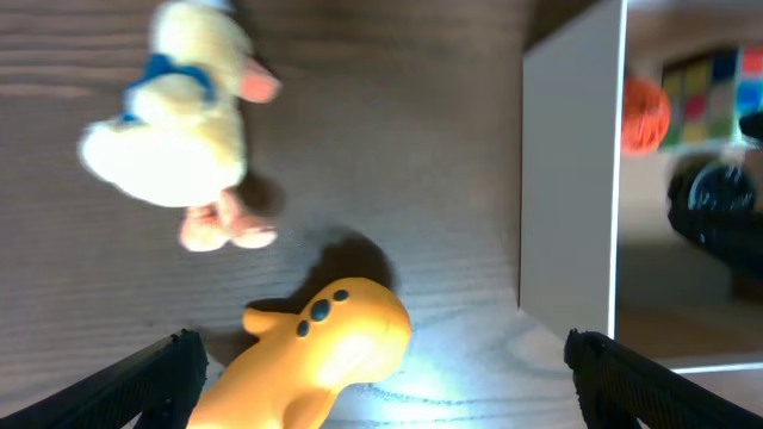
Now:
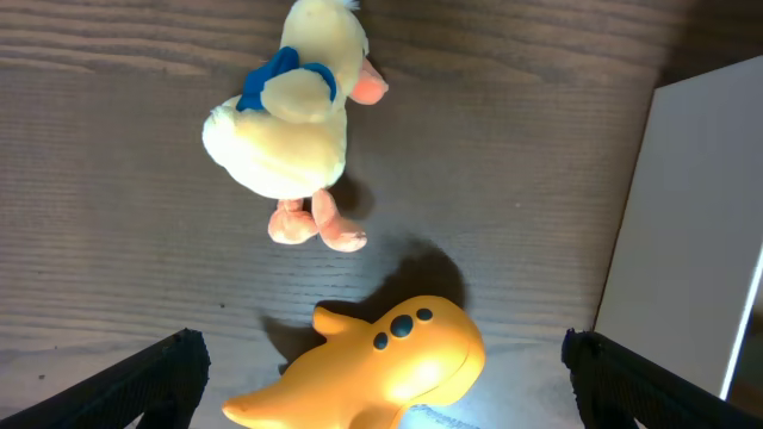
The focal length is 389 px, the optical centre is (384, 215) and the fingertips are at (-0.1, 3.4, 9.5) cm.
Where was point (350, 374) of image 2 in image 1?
[276, 366]
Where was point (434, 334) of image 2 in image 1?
[351, 312]
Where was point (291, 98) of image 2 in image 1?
[163, 103]
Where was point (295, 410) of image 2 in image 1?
[226, 412]
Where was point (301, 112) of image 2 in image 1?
[176, 116]
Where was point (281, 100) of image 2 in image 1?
[154, 107]
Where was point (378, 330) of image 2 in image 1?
[300, 319]
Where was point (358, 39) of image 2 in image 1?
[231, 39]
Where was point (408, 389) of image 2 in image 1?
[334, 370]
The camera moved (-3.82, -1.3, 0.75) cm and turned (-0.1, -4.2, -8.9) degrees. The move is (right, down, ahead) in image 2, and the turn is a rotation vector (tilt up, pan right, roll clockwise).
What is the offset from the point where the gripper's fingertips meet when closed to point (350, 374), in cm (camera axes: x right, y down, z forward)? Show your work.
Match in image 1: (276, 366)
Lens distortion: small
With the camera's turn undone = (276, 366) rotated by (0.1, 4.2, 8.9) degrees = (285, 346)
Shift in x = 285 − 350 = -65 px
Pixels from centre = 285 − 384 = -99 px
Depth = (focal length × move right − pixels from centre × move ahead) ÷ shift = (389 × (-3.82) − (-99) × 0.75) ÷ (-65) = (-1485.98 − (-74.25)) ÷ (-65) = -1411.73 ÷ (-65) = 21.7 cm
Right of the camera = (x − centre x) × depth ÷ focal length = (350 − 384) × 21.7 ÷ 389 = -1.9 cm
Down from the camera = (y − centre y) × depth ÷ focal length = (374 − 215) × 21.7 ÷ 389 = 8.9 cm
From the fingertips = (right, down, depth) − fingertips = (-1.9, 8.9, 21.7) − (-0.1, 3.4, 9.5) = (-1.8, 5.5, 12.2) cm
If I closed now, would that point be between the fingertips? no
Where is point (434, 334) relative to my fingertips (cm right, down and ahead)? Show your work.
Match in image 1: (351, 312)
Lens distortion: small
With the camera's turn undone = (351, 312) rotated by (0.1, 4.2, 8.9) degrees = (365, 307)
Shift in x = 365 − 434 = -69 px
Pixels from centre = 365 − 384 = -19 px
Depth = (focal length × move right − pixels from centre × move ahead) ÷ shift = (389 × (-3.82) − (-19) × 0.75) ÷ (-69) = (-1485.98 − (-14.25)) ÷ (-69) = -1471.73 ÷ (-69) = 21.3 cm
Right of the camera = (x − centre x) × depth ÷ focal length = (434 − 384) × 21.3 ÷ 389 = 2.7 cm
Down from the camera = (y − centre y) × depth ÷ focal length = (334 − 215) × 21.3 ÷ 389 = 6.5 cm
From the fingertips = (right, down, depth) − fingertips = (2.7, 6.5, 21.3) − (-0.1, 3.4, 9.5) = (2.8, 3.1, 11.8) cm
If I closed now, would that point be between the fingertips? no
